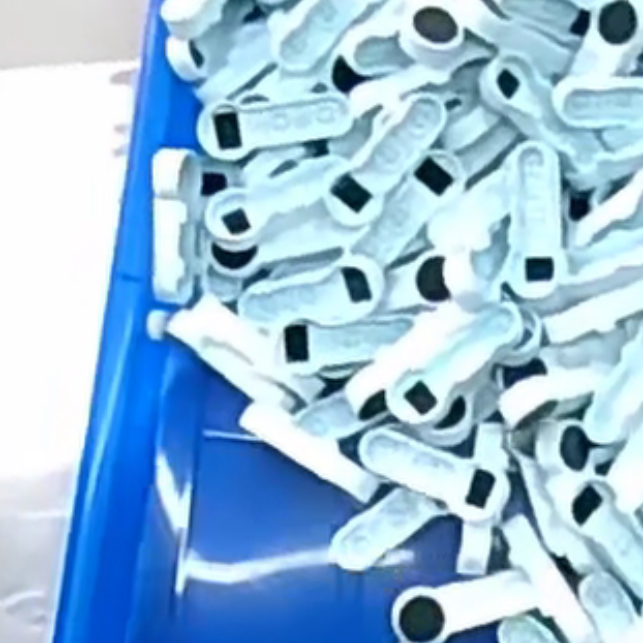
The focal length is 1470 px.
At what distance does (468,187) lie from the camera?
0.483m

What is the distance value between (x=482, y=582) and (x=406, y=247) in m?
0.113

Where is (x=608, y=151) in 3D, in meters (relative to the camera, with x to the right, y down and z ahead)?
(0.095, -0.056, 0.481)

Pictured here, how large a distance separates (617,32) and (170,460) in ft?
0.678

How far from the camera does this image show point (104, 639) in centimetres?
48.2

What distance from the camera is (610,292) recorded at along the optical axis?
480mm

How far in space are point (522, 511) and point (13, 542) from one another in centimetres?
17.9

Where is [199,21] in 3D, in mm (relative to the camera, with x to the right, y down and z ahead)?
(-40, -99, 489)

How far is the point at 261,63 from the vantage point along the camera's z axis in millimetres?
499

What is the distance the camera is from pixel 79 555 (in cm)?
47.7

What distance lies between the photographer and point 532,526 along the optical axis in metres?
0.477

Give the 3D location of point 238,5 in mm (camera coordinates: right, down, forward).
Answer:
(-28, -108, 503)

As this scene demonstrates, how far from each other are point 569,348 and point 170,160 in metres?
0.146

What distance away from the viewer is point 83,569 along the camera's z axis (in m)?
0.478

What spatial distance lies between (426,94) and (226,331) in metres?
0.102

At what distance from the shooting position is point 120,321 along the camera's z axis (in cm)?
48.6

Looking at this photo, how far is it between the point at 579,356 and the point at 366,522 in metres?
0.090

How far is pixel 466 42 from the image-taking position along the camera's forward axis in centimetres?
47.6
